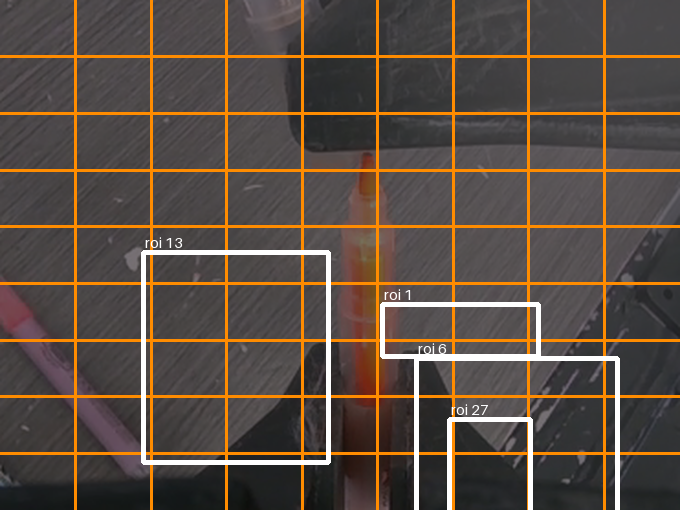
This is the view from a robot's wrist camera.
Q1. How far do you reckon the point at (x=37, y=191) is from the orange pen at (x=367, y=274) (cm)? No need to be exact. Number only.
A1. 25

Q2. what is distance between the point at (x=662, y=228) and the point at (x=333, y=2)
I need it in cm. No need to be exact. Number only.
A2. 37

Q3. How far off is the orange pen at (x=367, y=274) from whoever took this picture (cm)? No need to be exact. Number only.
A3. 11

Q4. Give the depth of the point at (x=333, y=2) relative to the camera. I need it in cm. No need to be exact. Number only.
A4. 9

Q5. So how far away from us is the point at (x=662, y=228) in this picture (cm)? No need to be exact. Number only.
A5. 41

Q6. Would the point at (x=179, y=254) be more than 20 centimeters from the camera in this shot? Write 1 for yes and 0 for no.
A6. 1

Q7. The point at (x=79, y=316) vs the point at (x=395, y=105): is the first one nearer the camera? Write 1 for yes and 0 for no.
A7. 0

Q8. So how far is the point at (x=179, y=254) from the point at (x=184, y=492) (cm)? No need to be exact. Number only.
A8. 30

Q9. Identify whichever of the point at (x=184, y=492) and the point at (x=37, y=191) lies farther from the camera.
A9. point at (x=37, y=191)

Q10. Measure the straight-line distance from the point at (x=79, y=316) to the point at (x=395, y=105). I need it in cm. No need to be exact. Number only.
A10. 25

